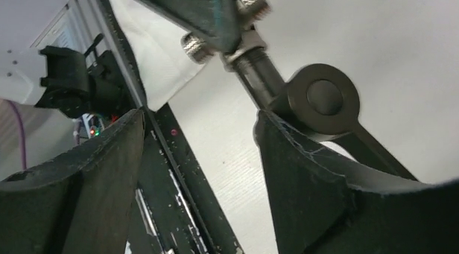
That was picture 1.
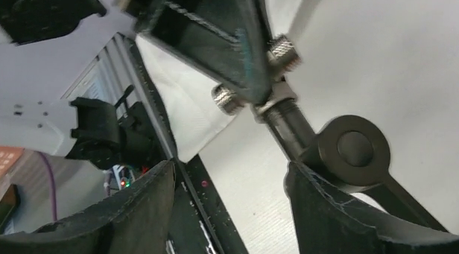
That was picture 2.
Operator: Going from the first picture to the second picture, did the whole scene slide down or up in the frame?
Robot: down
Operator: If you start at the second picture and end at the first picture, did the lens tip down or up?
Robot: down
